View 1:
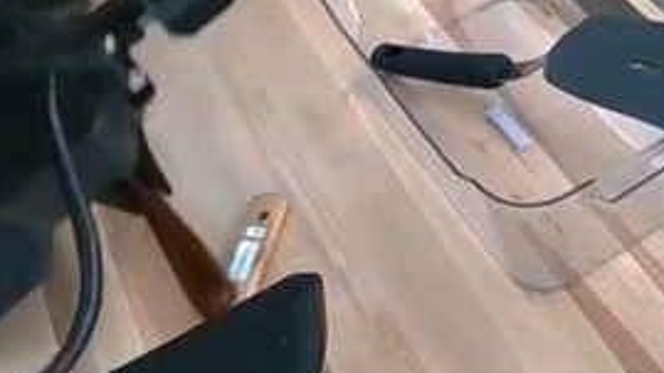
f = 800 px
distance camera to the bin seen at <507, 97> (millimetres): 541
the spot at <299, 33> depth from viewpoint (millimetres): 637
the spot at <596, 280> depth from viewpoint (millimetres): 444
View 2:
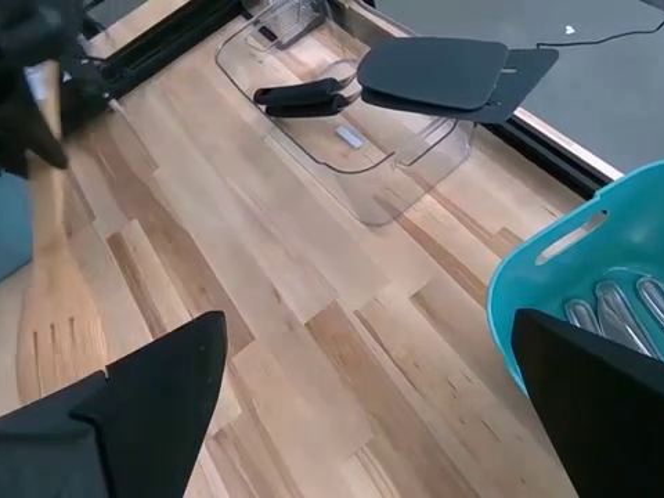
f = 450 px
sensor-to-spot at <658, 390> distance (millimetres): 66
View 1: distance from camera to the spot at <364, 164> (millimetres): 542
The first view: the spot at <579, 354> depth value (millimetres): 422
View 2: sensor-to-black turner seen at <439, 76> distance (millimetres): 372
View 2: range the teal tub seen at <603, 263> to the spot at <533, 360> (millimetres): 319
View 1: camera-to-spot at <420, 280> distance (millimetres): 478
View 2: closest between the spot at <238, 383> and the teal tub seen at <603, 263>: teal tub seen at <603, 263>
